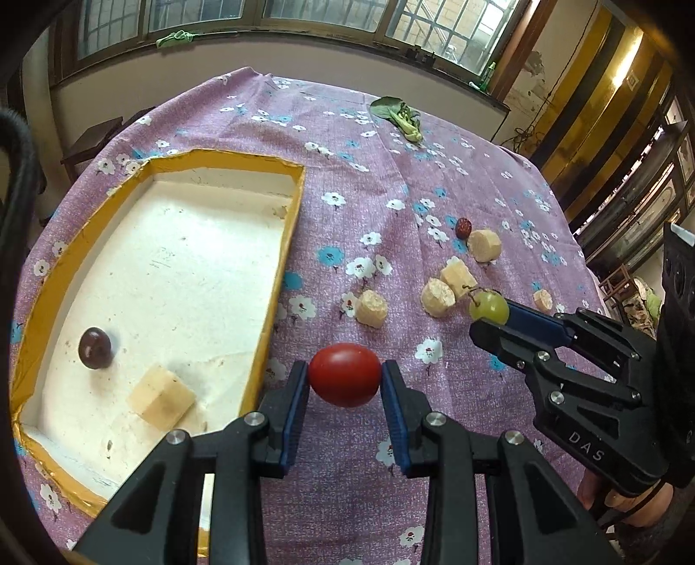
Would a leftward swipe starting at the pale cut chunk, as seen by the camera, head toward the red tomato at (345,373)?
1) yes 2) no

2) no

To push the pale cut chunk toward the red tomato at (345,373), should I put my hand on the right or left side of the pale cut chunk, as seen from the camera?
1) right 2) left

2) left

